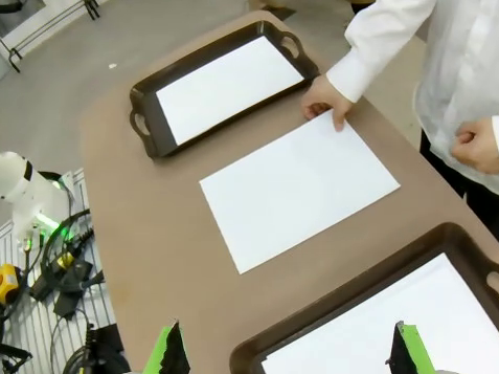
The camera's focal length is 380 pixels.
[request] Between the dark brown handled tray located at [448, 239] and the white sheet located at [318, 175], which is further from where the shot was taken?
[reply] white sheet
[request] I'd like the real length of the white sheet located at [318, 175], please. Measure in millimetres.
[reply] 291
